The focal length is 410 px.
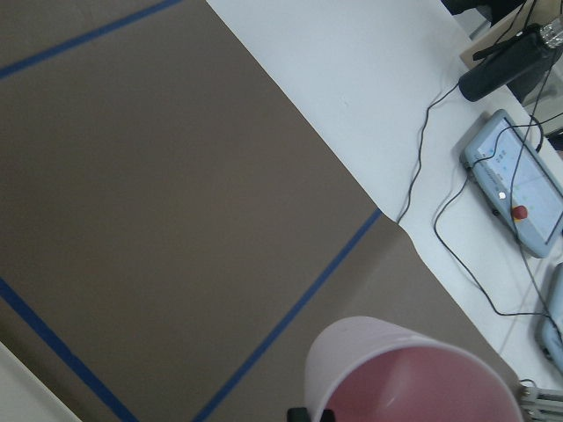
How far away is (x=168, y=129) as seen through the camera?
48.4 cm

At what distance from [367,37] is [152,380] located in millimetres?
753

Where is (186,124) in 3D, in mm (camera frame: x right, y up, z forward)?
(-116, 108, 495)

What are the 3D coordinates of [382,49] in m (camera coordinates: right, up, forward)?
(0.209, 0.341, 0.851)

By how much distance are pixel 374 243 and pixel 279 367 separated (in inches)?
8.19

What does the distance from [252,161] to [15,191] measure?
257 millimetres

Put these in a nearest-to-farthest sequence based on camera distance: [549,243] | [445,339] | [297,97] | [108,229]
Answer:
[108,229] → [445,339] → [297,97] → [549,243]

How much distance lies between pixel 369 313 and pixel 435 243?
0.29 meters

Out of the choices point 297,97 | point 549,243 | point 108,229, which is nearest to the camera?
point 108,229

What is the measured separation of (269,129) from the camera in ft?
1.78

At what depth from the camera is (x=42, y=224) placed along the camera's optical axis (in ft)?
1.30

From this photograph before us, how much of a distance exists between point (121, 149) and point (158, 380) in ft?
0.81

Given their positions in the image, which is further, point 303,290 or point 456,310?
point 456,310

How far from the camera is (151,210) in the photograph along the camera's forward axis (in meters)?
0.45

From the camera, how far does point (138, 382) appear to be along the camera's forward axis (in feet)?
1.27

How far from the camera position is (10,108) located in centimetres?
42.0

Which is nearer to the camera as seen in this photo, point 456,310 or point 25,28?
point 25,28

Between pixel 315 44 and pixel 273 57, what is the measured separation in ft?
0.35

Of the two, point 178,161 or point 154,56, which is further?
point 154,56

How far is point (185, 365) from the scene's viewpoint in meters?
0.41

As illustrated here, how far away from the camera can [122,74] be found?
48.3 centimetres

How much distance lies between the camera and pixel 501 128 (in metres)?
0.89

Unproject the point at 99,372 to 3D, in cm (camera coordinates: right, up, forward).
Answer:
(-16.9, -14.7, 37.8)
